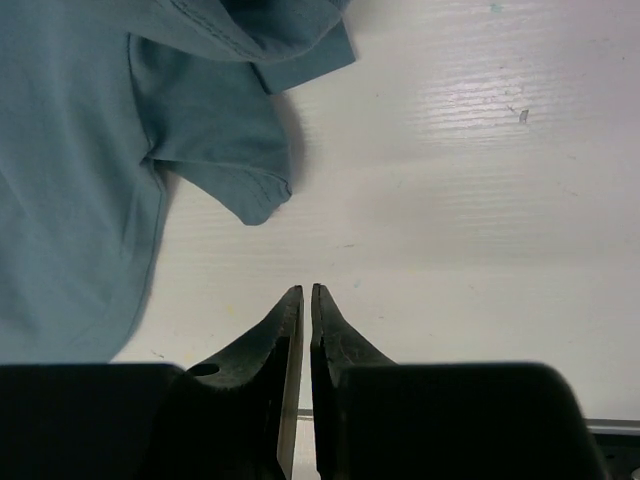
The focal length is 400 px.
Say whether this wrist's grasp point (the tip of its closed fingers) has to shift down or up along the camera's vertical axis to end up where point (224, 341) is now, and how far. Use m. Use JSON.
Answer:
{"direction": "down", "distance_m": 0.051}

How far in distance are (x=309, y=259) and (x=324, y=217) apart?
0.101 feet

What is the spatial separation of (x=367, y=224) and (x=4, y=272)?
0.776ft

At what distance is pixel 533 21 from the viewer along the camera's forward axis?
0.484 ft

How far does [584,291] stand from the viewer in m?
0.223

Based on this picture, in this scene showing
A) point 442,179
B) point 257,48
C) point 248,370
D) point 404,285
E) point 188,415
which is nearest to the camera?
point 188,415

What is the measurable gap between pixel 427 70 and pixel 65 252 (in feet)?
0.726

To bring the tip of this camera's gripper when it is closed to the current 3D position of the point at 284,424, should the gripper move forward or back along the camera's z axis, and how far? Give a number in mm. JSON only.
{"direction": "back", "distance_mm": 91}

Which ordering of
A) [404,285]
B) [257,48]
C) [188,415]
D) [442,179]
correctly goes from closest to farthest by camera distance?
[188,415], [257,48], [442,179], [404,285]

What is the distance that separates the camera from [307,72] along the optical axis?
0.537ft

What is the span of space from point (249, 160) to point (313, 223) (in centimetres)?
5.6

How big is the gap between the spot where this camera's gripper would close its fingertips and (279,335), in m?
0.055

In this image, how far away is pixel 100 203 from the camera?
0.204m

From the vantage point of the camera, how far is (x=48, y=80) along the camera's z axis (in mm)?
174

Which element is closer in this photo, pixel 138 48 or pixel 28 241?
pixel 138 48

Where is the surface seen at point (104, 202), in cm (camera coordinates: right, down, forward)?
(-11.2, -2.1, 20.3)

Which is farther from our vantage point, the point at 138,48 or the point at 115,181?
the point at 115,181

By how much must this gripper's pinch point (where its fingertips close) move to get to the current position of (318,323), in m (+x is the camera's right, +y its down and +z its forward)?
(0.004, 0.002, -0.046)

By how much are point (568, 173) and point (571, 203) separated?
0.057ft

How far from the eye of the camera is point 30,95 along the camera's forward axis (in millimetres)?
179

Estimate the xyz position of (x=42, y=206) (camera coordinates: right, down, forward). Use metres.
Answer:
(-0.152, -0.020, 0.212)

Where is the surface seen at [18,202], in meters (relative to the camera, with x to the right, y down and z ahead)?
(-0.169, -0.023, 0.218)

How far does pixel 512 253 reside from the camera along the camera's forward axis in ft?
0.696

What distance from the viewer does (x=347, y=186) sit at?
0.198 meters

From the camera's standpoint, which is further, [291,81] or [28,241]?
[28,241]

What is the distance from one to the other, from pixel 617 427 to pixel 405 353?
0.194m

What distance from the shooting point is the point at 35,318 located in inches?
11.13
